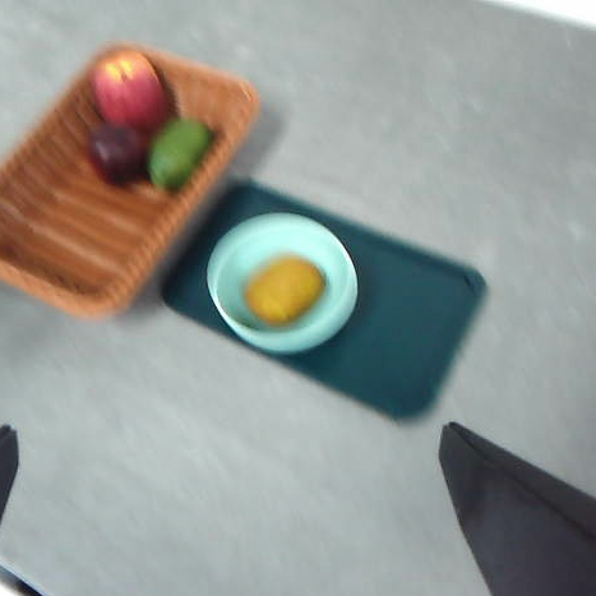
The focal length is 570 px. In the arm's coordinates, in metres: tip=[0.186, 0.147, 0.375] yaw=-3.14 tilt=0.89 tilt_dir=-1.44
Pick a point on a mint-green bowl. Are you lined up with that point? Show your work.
Mint-green bowl: at (262, 239)
Spot straight below the gripper: (299, 573)
Gap right in the image ≈ -0.017 m
Gap up in the image ≈ 0.264 m
Image right, in the arm's axes = (cos(yaw), sin(yaw)) = (cos(-3.14), sin(-3.14)) = (-1.000, -0.002)
Image up, in the arm's axes = (-sin(yaw), cos(yaw)) = (0.002, -1.000)
Move = gap right × image right + gap up × image up = -0.017 × (-1.000, -0.002) + 0.264 × (0.002, -1.000) = (0.018, -0.264) m
New position = tip + move = (0.186, 0.147) + (0.018, -0.264) = (0.204, -0.117) m
Length of the move = √(0.018² + (-0.264)²) = 0.265 m
Lined up (within 0.02 m)? 0.265 ≥ 0.02, so no
